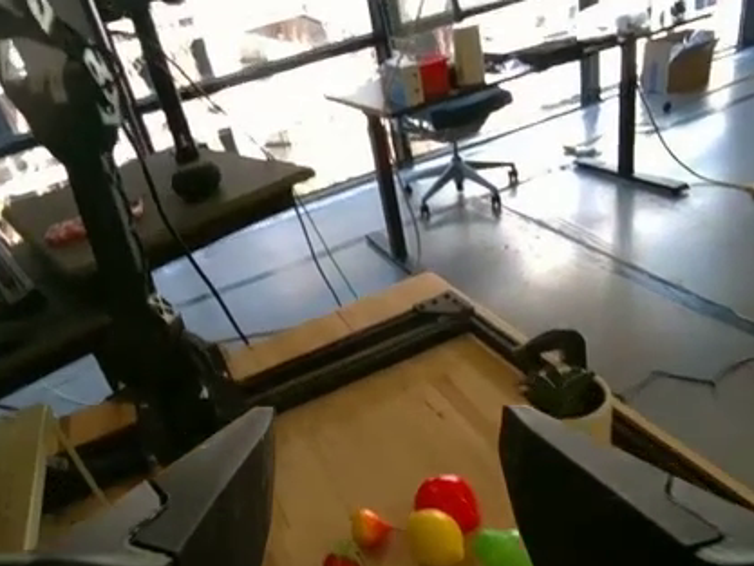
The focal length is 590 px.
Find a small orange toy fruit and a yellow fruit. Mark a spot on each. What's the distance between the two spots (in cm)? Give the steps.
Small orange toy fruit: at (369, 525), depth ≈ 50.4 cm
Yellow fruit: at (433, 532), depth ≈ 47.0 cm
Offset in the image plane ≈ 5.0 cm
Depth offset = 50.4 - 47.0 = 3.4 cm
Distance = sqrt(offset in the image plane^2 + depth offset^2) = sqrt(5.0^2 + 3.4^2) = 6.0 cm
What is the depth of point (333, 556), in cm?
48.1
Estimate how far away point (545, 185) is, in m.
3.296
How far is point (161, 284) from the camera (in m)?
3.265
